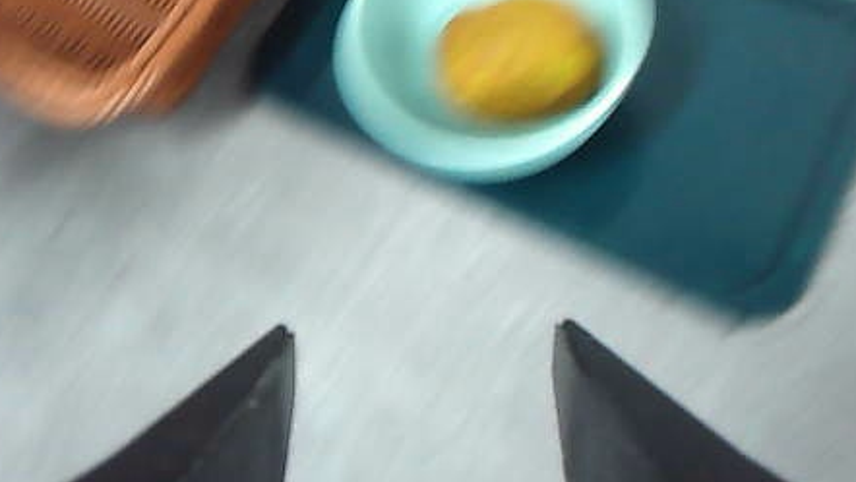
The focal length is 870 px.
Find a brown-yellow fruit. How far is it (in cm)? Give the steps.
Position in the image: (519, 59)
Edges: (436, 65), (602, 52)
Size in the image = sqrt((602 - 436)^2 + (65 - 52)^2) = 167 px
Real size ≈ 6.9 cm
Distance from the camera = focal length * real size / size in the image = 870 * 6.9 / 167 = 35.9 cm
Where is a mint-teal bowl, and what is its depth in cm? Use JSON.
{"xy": [368, 59], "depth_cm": 36.6}
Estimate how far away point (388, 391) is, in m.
0.353
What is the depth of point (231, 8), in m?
0.424
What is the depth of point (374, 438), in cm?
34.6
